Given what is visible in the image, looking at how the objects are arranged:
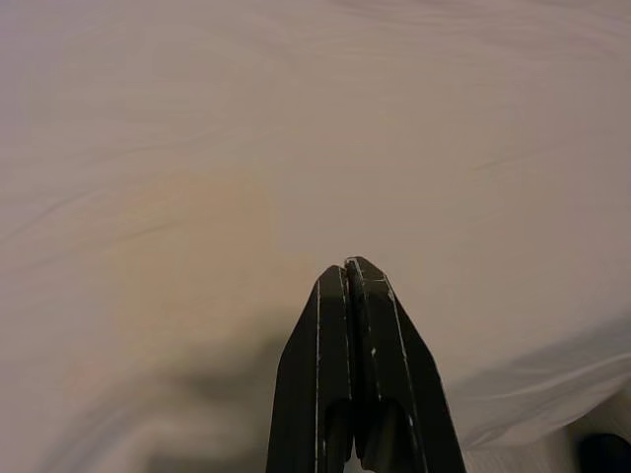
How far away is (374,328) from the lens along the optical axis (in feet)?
0.243

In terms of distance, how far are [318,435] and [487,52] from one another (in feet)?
0.935

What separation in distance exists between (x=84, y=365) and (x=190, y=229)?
72mm

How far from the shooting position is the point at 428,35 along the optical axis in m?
0.280

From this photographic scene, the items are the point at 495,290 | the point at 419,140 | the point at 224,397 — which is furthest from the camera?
the point at 419,140

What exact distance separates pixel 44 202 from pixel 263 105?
128mm

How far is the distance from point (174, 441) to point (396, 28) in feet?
0.925

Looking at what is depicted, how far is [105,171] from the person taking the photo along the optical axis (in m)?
0.215

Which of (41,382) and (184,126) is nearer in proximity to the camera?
(41,382)

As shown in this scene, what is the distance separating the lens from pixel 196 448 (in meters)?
0.155

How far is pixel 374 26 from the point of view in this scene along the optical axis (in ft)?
0.929

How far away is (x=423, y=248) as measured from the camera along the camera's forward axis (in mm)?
194

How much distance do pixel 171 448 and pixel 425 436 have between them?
12.9 centimetres

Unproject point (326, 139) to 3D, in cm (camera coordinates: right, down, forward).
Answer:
(0.5, -5.5, 22.7)

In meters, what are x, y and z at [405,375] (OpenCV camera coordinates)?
(0.015, 0.023, 0.068)

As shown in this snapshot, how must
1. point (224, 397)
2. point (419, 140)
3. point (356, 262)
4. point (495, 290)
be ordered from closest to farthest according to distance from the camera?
1. point (356, 262)
2. point (224, 397)
3. point (495, 290)
4. point (419, 140)

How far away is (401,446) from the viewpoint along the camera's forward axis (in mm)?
64

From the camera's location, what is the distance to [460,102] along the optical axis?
0.805ft

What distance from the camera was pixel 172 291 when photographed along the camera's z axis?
0.587ft

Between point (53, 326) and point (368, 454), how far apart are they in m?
0.157

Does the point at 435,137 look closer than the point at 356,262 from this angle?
No

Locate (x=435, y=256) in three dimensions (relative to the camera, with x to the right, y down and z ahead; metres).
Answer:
(0.055, 0.009, 0.192)

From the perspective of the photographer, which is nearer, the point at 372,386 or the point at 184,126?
the point at 372,386
